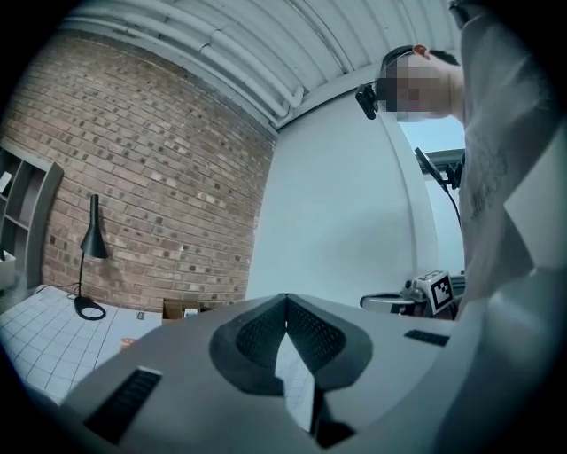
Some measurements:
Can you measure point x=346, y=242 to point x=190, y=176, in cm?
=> 102.5 centimetres
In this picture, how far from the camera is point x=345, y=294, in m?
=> 0.561 metres
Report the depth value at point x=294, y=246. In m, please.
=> 0.841 metres
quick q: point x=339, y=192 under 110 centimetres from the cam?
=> Yes
